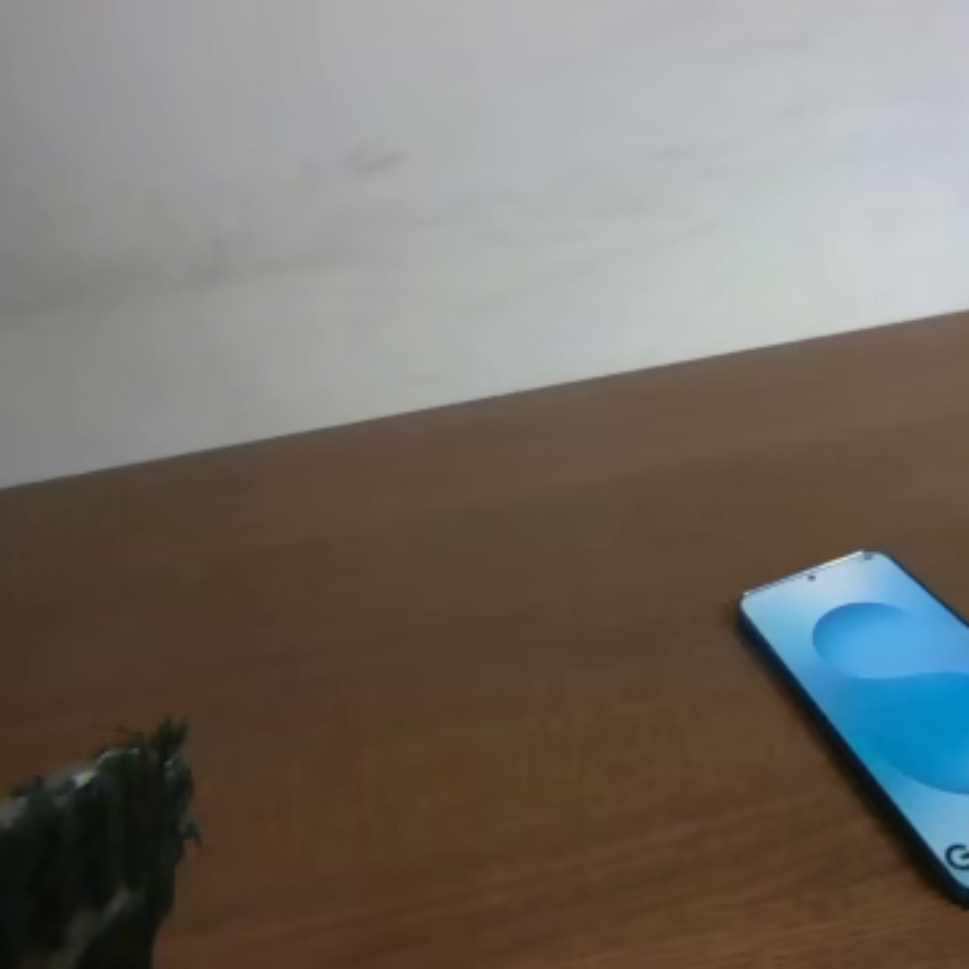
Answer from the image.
Along the direction of approach, how far does the phone located at (927, 703) lie ahead of the tips? Tell me briefly.
Answer: Estimated 178 mm.
Exercise: find the lateral displacement from the fingertips to the phone located at (927, 703). Tell me briefly.
Answer: 118 mm to the right, approximately.
